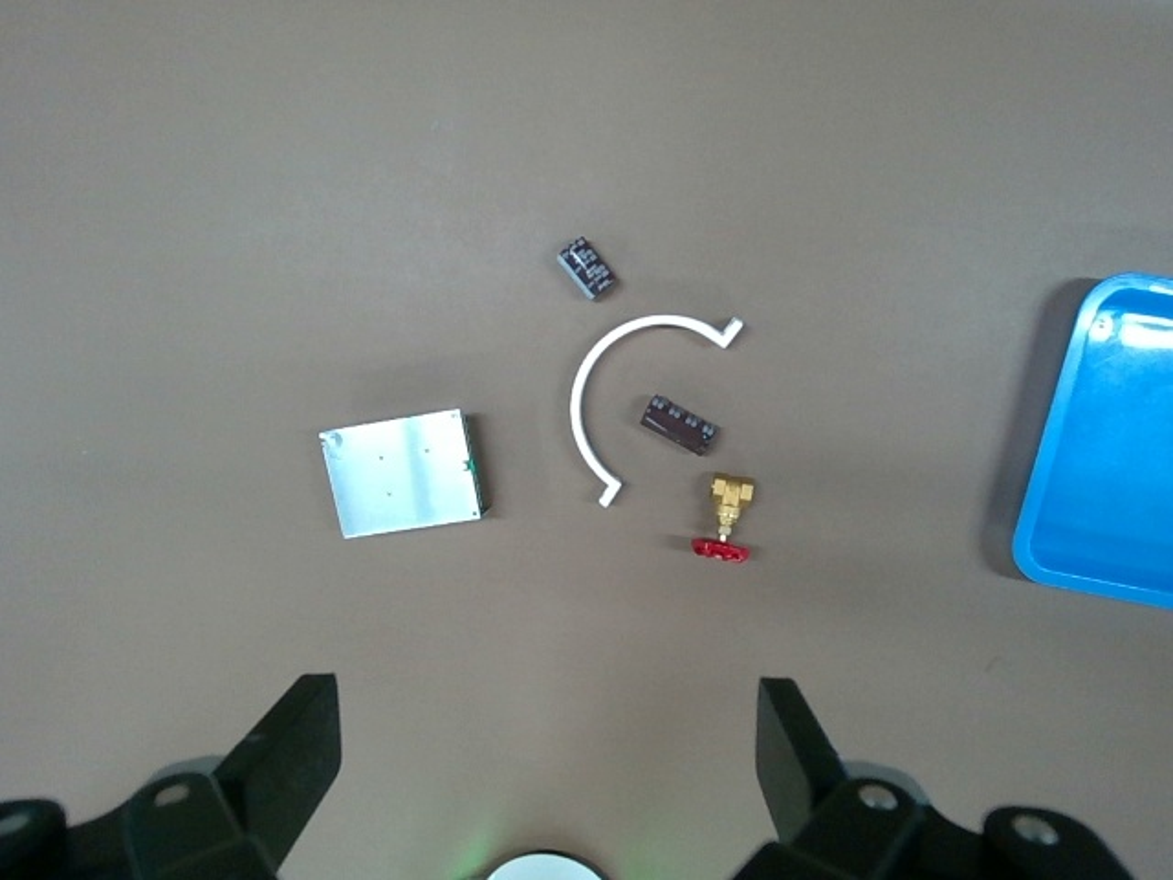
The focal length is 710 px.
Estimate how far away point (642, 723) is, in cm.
68.4
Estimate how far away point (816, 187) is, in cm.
59.8
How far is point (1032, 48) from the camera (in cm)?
56.9
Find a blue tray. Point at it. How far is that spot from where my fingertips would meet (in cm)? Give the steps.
Where the fingertips would meet: pixel (547, 716), depth ~ 16.4 cm
Blue tray: pixel (1093, 532), depth ~ 62.2 cm
Forward = object depth - fingertip depth = 62.2 - 16.4 = 45.8 cm
Right of the fingertips ~ 45.3 cm
Down from the fingertips ~ 1.3 cm
Straight-line distance = sqrt(forward**2 + right**2 + down**2) = sqrt(45.8**2 + 45.3**2 + 1.3**2) = 64.4 cm
